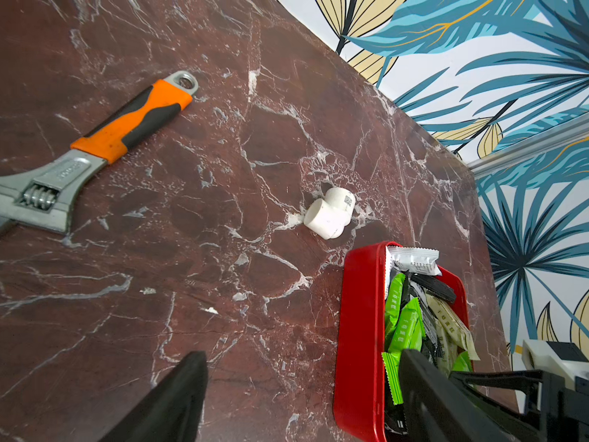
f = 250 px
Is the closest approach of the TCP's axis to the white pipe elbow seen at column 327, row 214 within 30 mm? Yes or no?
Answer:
no
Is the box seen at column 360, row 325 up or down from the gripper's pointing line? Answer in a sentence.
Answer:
To aim directly at the box seen at column 360, row 325, the end effector must shift, in its own frame, down.
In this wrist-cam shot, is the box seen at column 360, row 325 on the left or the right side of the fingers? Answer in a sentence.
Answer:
The lateral correction needed for the box seen at column 360, row 325 is to the right.
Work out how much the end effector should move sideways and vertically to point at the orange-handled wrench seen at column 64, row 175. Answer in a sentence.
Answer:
Aligning the claw with the orange-handled wrench seen at column 64, row 175 in the gripper frame takes 161 mm left and 38 mm up.
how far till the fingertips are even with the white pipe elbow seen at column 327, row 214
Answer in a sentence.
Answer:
Measured along the approach axis, the fingertips are short of the white pipe elbow seen at column 327, row 214 by 181 mm.
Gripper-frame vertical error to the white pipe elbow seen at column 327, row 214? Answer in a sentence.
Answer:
In the tool frame, the vertical correction needed to align with the white pipe elbow seen at column 327, row 214 is 29 mm down.
